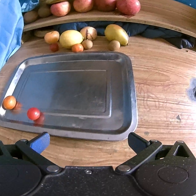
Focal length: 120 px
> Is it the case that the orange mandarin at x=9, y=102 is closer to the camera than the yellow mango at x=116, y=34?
yep
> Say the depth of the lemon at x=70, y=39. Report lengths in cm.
28.1 cm
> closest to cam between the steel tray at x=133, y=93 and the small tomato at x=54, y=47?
the steel tray
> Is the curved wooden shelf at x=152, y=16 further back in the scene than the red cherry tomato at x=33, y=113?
yep
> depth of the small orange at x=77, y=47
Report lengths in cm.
28.2 cm
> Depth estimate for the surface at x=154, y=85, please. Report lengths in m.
0.234 m
